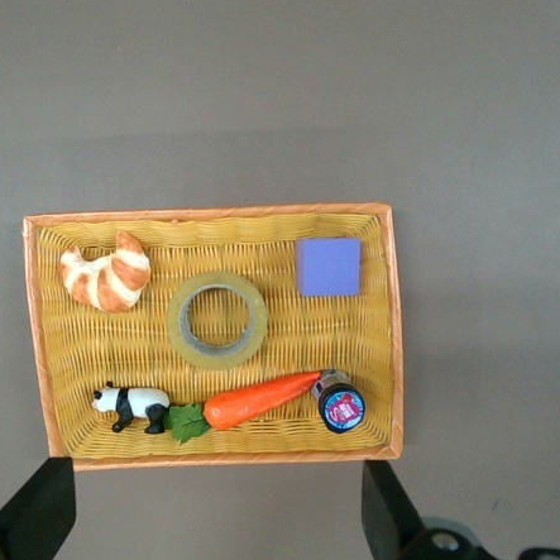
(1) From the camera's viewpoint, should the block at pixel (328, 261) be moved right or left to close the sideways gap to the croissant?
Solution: left
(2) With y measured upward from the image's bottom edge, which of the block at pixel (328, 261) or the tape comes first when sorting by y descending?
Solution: the block
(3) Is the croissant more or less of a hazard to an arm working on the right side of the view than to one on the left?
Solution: less
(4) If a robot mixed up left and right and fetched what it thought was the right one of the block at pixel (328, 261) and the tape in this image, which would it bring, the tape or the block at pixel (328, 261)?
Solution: the tape
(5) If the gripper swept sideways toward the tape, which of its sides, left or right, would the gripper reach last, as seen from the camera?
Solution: left
